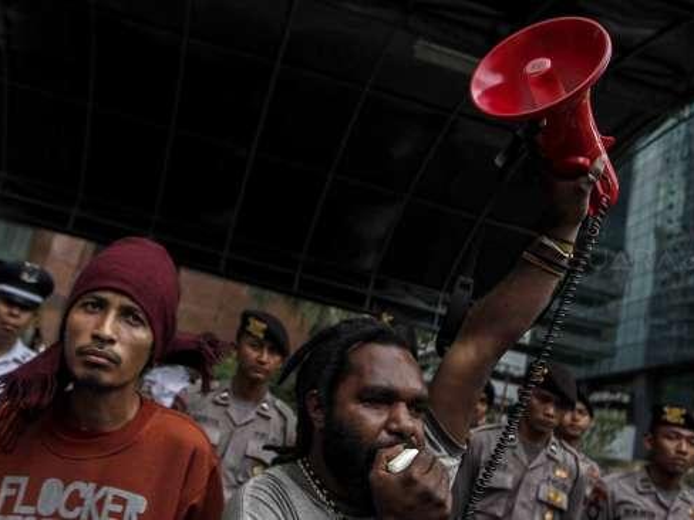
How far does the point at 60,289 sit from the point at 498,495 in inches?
679

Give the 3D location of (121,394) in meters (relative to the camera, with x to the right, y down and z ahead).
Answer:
(-0.55, 0.33, 1.83)

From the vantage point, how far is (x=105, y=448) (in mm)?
1786

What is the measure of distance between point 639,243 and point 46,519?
3971 cm

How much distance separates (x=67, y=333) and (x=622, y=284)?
1730 inches

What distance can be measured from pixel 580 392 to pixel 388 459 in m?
4.29

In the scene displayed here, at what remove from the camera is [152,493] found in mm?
1771

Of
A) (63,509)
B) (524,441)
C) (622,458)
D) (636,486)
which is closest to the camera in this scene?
(63,509)

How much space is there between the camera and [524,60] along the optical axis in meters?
1.69

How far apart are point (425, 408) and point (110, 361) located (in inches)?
28.9

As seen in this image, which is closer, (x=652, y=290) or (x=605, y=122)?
(x=605, y=122)

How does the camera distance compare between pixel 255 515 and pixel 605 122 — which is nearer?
pixel 255 515

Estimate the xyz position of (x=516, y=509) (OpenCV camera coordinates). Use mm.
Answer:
(901, 1327, 4100)

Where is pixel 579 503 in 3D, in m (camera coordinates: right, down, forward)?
(1.31, 1.37, 4.36)

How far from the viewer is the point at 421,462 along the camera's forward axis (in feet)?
3.88

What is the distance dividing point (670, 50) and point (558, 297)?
4125 mm

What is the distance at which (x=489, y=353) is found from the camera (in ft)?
4.83

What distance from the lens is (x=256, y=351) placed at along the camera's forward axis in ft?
15.0

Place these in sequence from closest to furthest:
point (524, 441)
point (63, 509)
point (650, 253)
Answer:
point (63, 509), point (524, 441), point (650, 253)

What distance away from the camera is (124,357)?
1.77 meters

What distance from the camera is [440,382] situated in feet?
4.93

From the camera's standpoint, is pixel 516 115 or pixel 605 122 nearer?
pixel 516 115

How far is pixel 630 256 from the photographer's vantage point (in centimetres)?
3681
